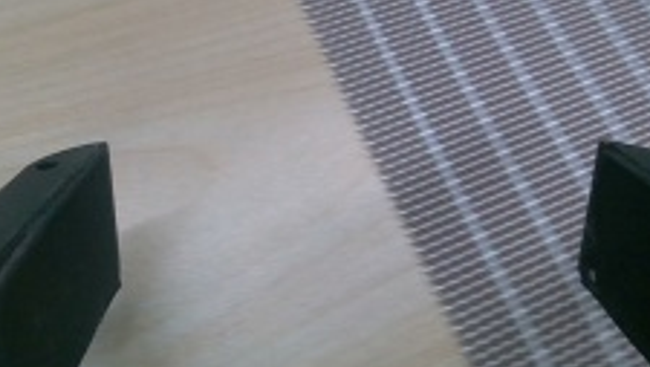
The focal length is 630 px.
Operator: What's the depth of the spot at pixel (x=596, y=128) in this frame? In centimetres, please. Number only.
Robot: 13.4
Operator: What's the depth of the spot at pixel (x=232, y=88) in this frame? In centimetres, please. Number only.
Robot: 12.8
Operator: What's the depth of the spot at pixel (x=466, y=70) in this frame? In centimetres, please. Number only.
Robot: 13.5
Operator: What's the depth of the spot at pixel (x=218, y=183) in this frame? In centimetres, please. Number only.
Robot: 12.1
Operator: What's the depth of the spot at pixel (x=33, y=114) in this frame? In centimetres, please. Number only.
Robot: 12.2
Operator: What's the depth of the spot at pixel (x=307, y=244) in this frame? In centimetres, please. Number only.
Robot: 11.9
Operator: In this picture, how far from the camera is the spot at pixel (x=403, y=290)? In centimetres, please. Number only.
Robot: 11.9
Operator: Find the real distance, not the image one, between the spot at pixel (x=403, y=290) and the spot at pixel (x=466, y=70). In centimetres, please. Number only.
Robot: 5.0
